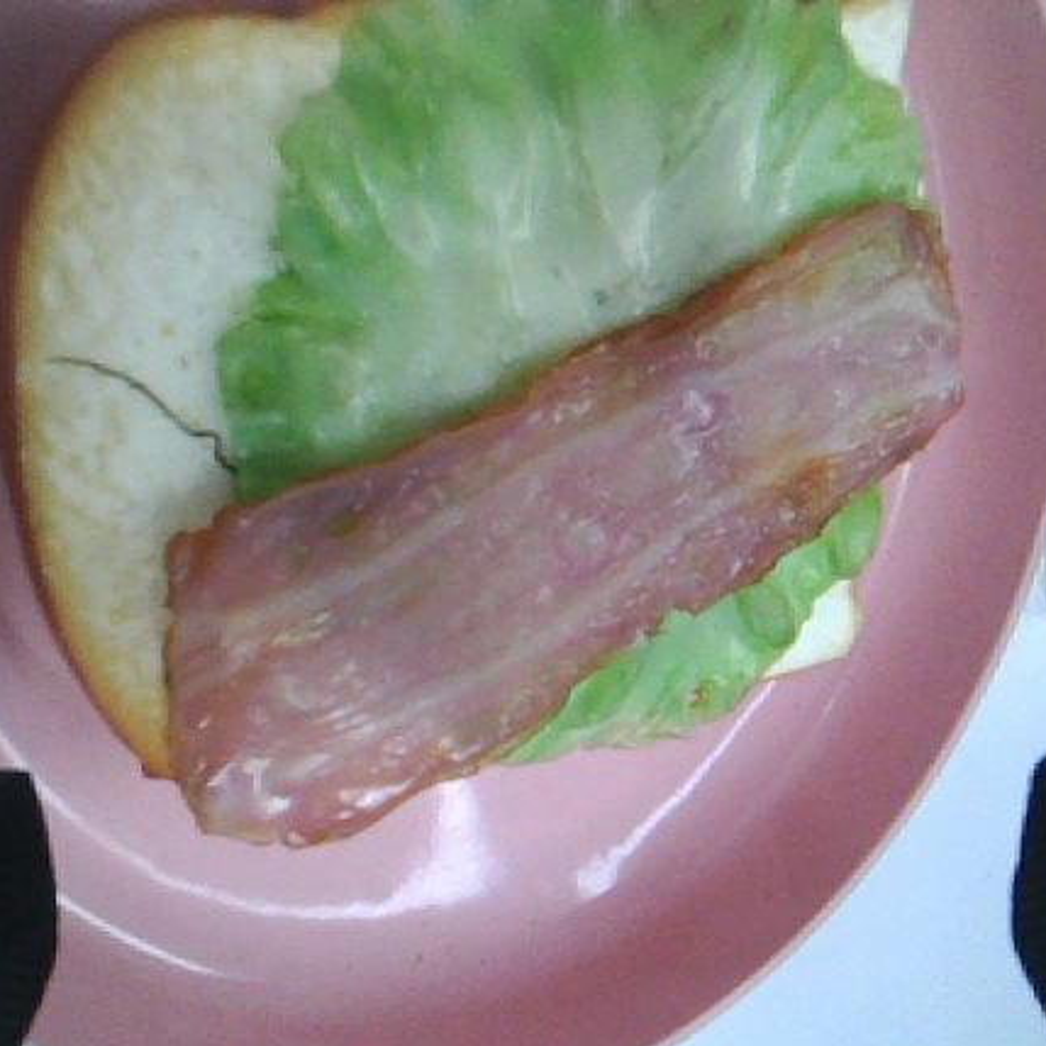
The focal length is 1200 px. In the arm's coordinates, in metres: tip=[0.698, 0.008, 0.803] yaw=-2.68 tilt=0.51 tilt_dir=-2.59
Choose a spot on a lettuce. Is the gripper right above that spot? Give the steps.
Lettuce: at (520, 176)
Where the gripper would land: (385, 702)
Error right in the picture ≈ 0.023 m
Error up in the picture ≈ 0.062 m
Picture right, in the arm's axes = (cos(yaw), sin(yaw)) = (cos(-2.68), sin(-2.68)) = (-0.895, -0.445)
Picture up, in the arm's axes = (-sin(yaw), cos(yaw)) = (0.445, -0.895)
Move = error right · picture right + error up · picture up = 0.023 · (-0.895, -0.445) + 0.062 · (0.445, -0.895) = (0.007, -0.066) m
Target = tip + move = (0.698, 0.008) + (0.007, -0.066) = (0.705, -0.058) m
Length of the move = √(0.007² + (-0.066)²) = 0.066 m
Lined up (within 0.02 m)? 0.066 ≥ 0.02, so no
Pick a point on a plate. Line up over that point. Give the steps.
Plate: at (444, 974)
Where the gripper would land: (385, 702)
Error right in the picture ≈ 0.020 m
Error up in the picture ≈ -0.065 m
Picture right, in the arm's axes = (cos(yaw), sin(yaw)) = (cos(-2.68), sin(-2.68)) = (-0.895, -0.445)
Picture up, in the arm's axes = (-sin(yaw), cos(yaw)) = (0.445, -0.895)
Move = error right · picture right + error up · picture up = 0.020 · (-0.895, -0.445) + (-0.065) · (0.445, -0.895) = (-0.047, 0.049) m
Target = tip + move = (0.698, 0.008) + (-0.047, 0.049) = (0.651, 0.057) m
Length of the move = √((-0.047)² + 0.049²) = 0.068 m
Lined up already (within 0.02 m)? 0.068 ≥ 0.02, so no
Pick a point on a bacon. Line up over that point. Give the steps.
Bacon: at (384, 622)
Where the gripper would land: (385, 702)
Error right in the picture ≈ 0.001 m
Error up in the picture ≈ 0.009 m
Picture right, in the arm's axes = (cos(yaw), sin(yaw)) = (cos(-2.68), sin(-2.68)) = (-0.895, -0.445)
Picture up, in the arm's axes = (-sin(yaw), cos(yaw)) = (0.445, -0.895)
Move = error right · picture right + error up · picture up = 0.001 · (-0.895, -0.445) + 0.009 · (0.445, -0.895) = (0.003, -0.008) m
Target = tip + move = (0.698, 0.008) + (0.003, -0.008) = (0.701, 0.000) m
Length of the move = √(0.003² + (-0.008)²) = 0.009 m
Lined up already (within 0.02 m)? 0.009 < 0.02, so yes
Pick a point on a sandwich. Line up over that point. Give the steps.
Sandwich: at (340, 242)
Where the gripper would land: (385, 702)
Error right in the picture ≈ -0.001 m
Error up in the picture ≈ 0.055 m
Picture right, in the arm's axes = (cos(yaw), sin(yaw)) = (cos(-2.68), sin(-2.68)) = (-0.895, -0.445)
Picture up, in the arm's axes = (-sin(yaw), cos(yaw)) = (0.445, -0.895)
Move = error right · picture right + error up · picture up = -0.001 · (-0.895, -0.445) + 0.055 · (0.445, -0.895) = (0.025, -0.049) m
Target = tip + move = (0.698, 0.008) + (0.025, -0.049) = (0.723, -0.041) m
Length of the move = √(0.025² + (-0.049)²) = 0.055 m
Lined up already (within 0.02 m)? 0.055 ≥ 0.02, so no
